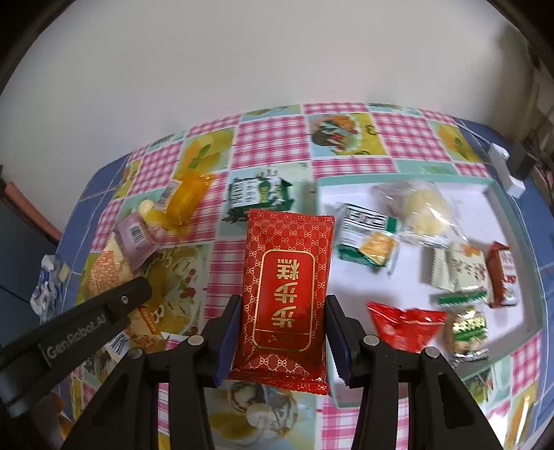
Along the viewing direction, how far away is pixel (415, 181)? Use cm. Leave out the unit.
19.7
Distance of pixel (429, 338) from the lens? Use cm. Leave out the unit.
11.6
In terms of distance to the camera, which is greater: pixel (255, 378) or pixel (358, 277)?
pixel (358, 277)
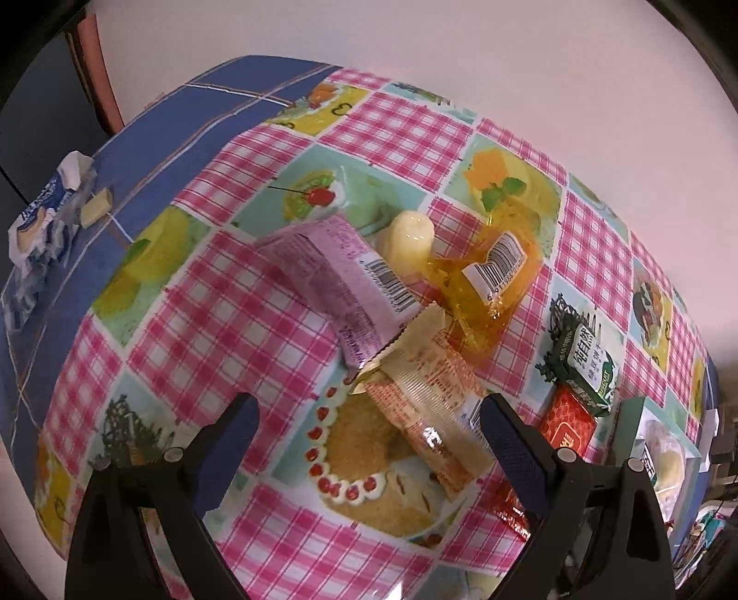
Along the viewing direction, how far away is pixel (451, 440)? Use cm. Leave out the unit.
12.4
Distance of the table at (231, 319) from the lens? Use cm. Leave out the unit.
16.2
